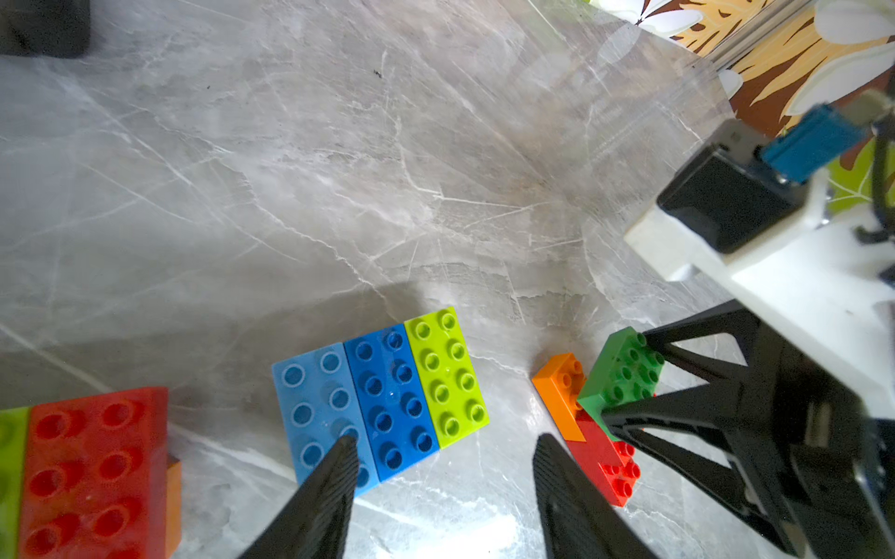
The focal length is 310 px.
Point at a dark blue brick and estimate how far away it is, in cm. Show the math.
Position in the image: (380, 356)
Edges: (361, 411), (423, 394)
Apparent size = sqrt((423 - 361)^2 + (411 - 394)^2) = 64 px
True size ≈ 3.1 cm
Distance from the camera = focal length * true size / apparent size = 310 * 3.1 / 64 = 15.0 cm
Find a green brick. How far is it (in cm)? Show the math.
Position in the image: (452, 391)
Edges: (422, 385), (473, 370)
Apparent size = sqrt((473 - 422)^2 + (385 - 370)^2) = 53 px
True size ≈ 3.0 cm
Distance from the camera = focal length * true size / apparent size = 310 * 3.0 / 53 = 17.5 cm
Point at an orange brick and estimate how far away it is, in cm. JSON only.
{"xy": [557, 381], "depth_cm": 21.8}
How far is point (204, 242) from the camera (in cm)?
17.3
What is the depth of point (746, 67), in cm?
59.1
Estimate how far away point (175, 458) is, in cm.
14.5
